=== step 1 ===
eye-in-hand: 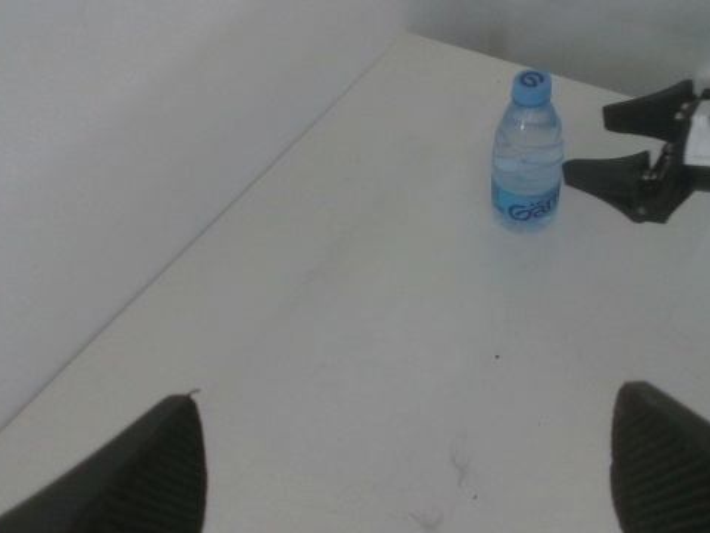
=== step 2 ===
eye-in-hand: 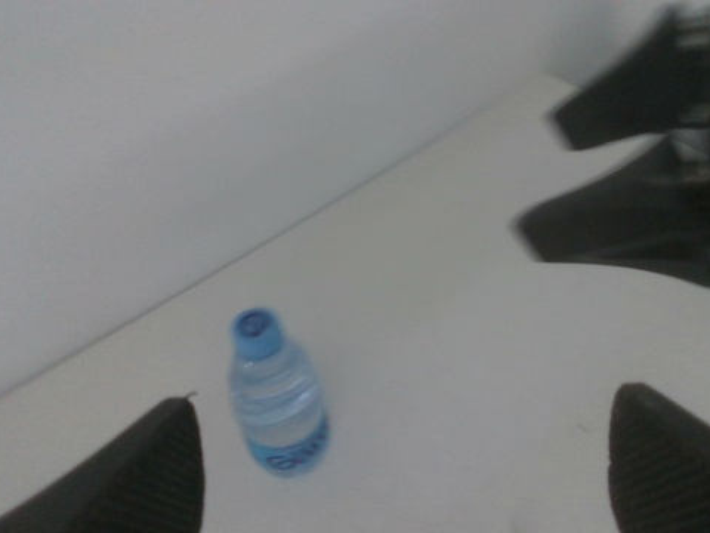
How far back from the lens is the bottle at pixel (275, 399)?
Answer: The distance from the camera to the bottle at pixel (275, 399) is 432 mm.
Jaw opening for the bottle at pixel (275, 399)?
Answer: The bottle at pixel (275, 399) measures 62 mm across.
